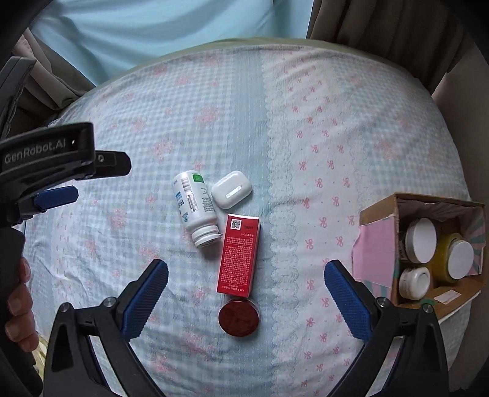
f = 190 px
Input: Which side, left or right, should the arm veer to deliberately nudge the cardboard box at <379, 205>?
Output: right
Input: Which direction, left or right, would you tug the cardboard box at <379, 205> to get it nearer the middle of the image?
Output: left
